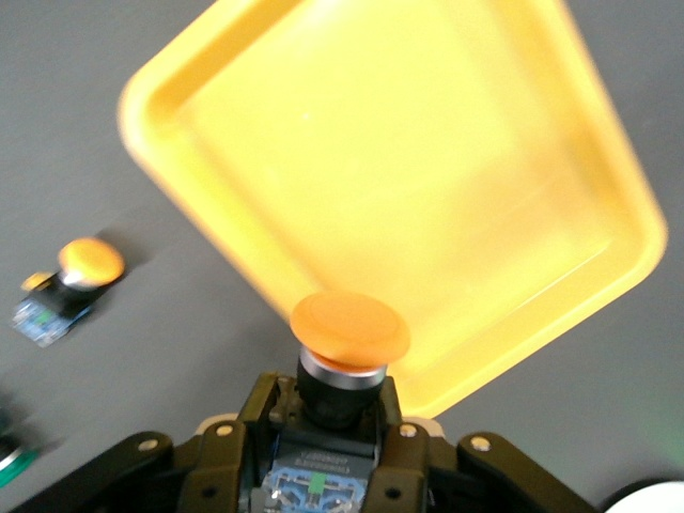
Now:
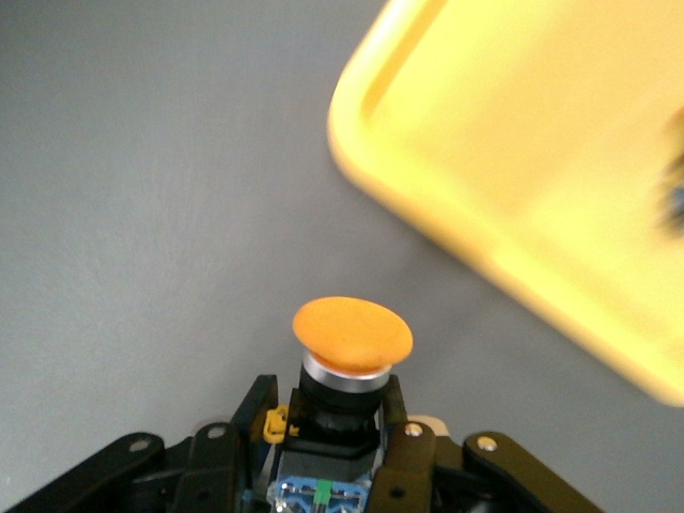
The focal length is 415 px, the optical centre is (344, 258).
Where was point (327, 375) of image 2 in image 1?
moved
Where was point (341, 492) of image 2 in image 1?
moved
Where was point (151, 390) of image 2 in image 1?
out of view
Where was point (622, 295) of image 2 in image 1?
hidden
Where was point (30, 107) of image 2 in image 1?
out of view
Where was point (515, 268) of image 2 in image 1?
[266, 270]
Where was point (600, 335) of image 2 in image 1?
hidden
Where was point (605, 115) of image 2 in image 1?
[369, 171]
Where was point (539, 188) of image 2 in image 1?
[310, 213]
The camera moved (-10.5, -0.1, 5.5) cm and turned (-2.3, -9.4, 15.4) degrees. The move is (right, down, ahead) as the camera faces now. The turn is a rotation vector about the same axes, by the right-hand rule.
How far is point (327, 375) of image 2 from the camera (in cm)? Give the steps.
In image 1: it moved, so can't triangulate
Depth ≈ 12.2 cm
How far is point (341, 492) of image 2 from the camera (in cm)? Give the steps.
In image 1: it moved, so can't triangulate
Depth ≈ 13.3 cm
